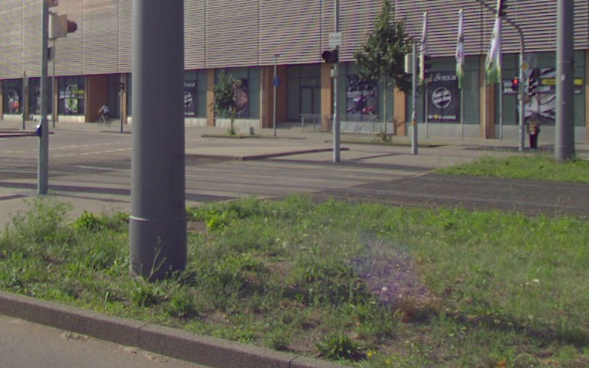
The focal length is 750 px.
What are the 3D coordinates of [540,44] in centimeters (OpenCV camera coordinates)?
(1245, -717, 4210)

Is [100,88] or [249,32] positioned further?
[100,88]

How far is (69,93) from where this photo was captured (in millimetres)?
69154

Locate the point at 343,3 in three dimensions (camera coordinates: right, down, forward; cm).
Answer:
(312, -1126, 4924)

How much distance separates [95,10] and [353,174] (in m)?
52.7

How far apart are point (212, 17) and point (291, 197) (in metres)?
44.8

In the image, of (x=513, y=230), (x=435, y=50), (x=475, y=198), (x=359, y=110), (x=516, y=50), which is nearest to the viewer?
(x=513, y=230)

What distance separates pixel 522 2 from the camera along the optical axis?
42.5 meters

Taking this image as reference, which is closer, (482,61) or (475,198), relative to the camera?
(475,198)

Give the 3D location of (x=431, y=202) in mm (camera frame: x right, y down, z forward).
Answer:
(2209, 259, 13529)

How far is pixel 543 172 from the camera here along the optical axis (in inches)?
800

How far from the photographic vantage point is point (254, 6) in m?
54.2

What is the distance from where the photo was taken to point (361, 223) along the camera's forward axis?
9.33m

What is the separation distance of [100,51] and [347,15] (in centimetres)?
2683

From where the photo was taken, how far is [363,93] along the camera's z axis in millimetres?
49346

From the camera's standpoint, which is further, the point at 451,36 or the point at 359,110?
the point at 359,110

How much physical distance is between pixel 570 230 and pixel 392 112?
126 ft

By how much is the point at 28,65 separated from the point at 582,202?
6835 centimetres

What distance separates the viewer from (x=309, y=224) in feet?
32.6

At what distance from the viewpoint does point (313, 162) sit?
2245 cm

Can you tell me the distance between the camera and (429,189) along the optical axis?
16.1 metres

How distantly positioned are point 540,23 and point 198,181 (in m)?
30.6

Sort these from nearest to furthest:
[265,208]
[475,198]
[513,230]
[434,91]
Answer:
[513,230] → [265,208] → [475,198] → [434,91]
